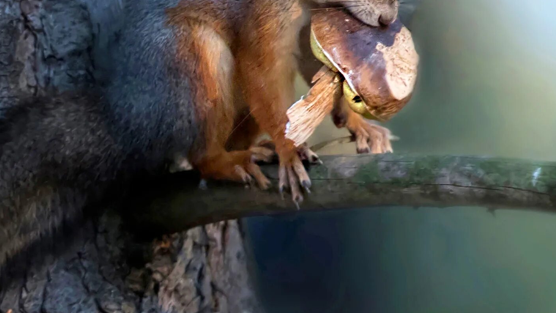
Q: Is the mushroom located at column 355, row 71's width under 0.9 inches? Write 1 for yes and 0 for no.
A: 0
Q: The squirrel located at column 136, row 114 is how far from the camera (inches)?
A: 17.6 inches
